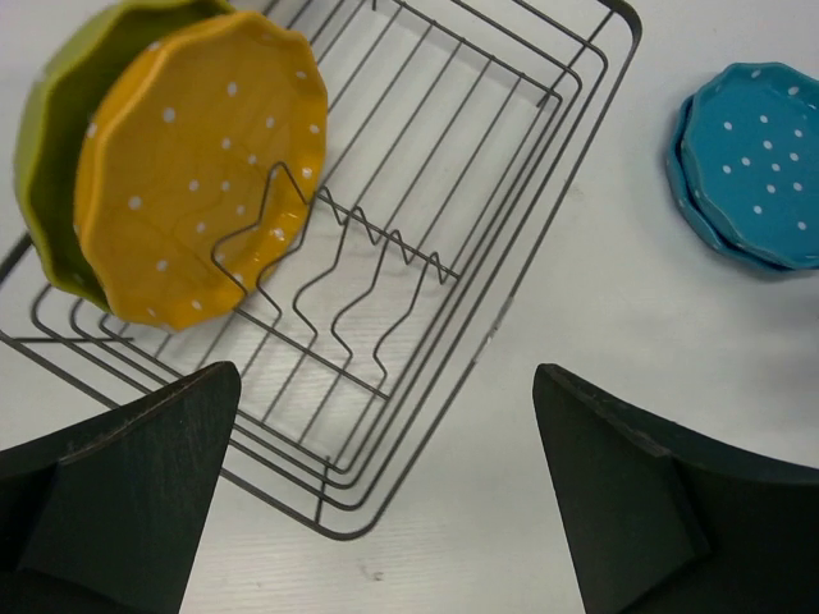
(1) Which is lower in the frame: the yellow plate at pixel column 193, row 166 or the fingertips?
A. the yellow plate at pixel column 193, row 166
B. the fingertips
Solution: B
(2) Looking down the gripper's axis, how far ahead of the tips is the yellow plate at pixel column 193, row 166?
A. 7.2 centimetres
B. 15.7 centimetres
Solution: B
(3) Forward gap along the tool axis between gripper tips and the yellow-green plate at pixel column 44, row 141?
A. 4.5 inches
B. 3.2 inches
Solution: A
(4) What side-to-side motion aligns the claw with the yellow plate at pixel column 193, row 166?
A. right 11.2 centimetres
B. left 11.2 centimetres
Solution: B
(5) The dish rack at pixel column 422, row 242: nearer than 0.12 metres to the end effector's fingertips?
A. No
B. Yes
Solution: A
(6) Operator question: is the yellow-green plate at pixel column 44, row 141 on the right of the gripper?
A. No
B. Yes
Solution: A
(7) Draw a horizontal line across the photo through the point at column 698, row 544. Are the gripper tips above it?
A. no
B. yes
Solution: B
